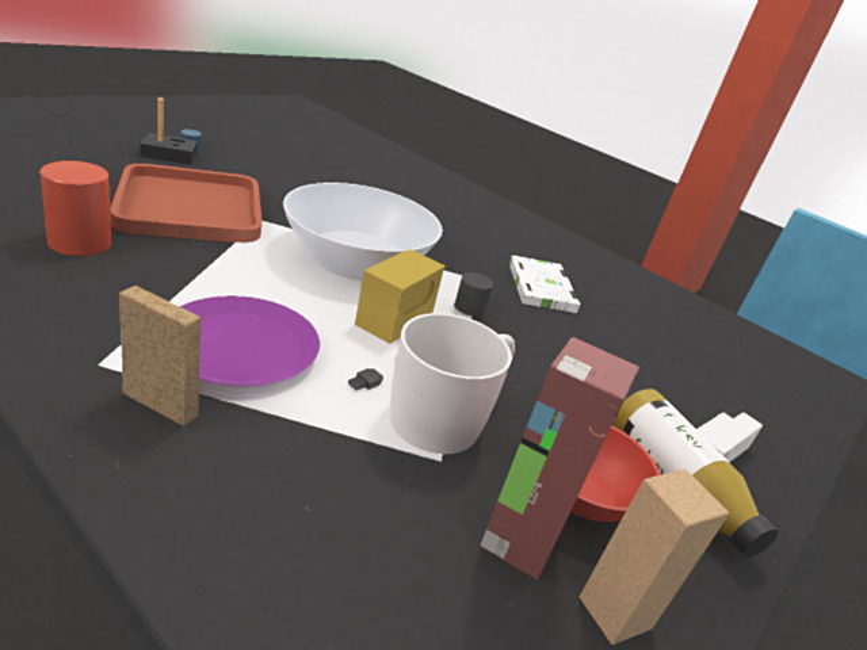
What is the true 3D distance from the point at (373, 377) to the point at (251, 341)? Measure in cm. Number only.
11
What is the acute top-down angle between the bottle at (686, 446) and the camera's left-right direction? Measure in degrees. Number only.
67
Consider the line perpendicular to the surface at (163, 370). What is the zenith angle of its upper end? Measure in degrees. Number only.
90
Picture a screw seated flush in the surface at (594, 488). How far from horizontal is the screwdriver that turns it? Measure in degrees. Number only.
90
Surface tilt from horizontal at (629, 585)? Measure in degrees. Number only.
90
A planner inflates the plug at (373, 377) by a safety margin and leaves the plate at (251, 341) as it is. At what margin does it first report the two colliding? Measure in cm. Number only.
3
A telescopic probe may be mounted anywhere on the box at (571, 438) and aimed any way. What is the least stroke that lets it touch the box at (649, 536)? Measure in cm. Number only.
3
